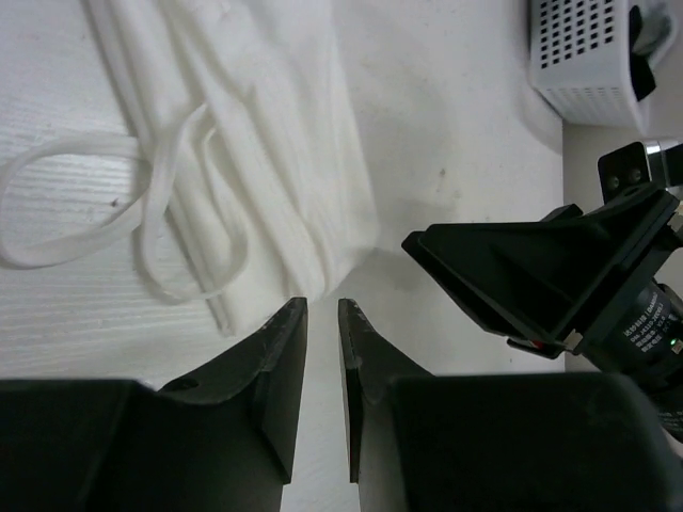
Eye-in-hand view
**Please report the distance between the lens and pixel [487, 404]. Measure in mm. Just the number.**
32

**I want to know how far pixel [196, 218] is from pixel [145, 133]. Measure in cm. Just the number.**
4.0

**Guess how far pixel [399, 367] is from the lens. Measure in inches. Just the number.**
3.3

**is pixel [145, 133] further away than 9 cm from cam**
Yes.

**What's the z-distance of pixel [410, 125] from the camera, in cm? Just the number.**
31.5

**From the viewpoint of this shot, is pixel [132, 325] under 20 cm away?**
Yes.

